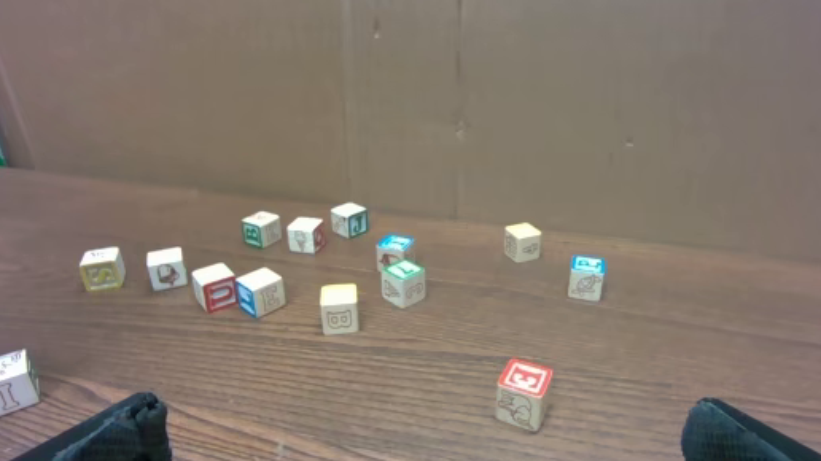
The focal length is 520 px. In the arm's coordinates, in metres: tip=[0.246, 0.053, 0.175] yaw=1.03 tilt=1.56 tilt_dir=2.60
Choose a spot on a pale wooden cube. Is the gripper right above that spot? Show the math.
Pale wooden cube: pixel (2, 377)
Where the gripper would land: below the image
Gap right in the image: about -0.289 m
Gap up in the image: about 0.192 m
Image right, in the arm's axes = (cos(yaw), sin(yaw)) = (cos(1.03), sin(1.03)) = (0.515, 0.857)
Image up, in the arm's axes = (-sin(yaw), cos(yaw)) = (-0.857, 0.515)
Move = gap right * image right + gap up * image up = -0.289 * (0.515, 0.857) + 0.192 * (-0.857, 0.515) = (-0.313, -0.149) m
Target = tip + move = (0.246, 0.053) + (-0.313, -0.149) = (-0.067, -0.096) m
Distance to move = sqrt((-0.313)^2 + (-0.149)^2) = 0.347 m
Lined up (within 0.02 m)? 0.347 >= 0.02, so no
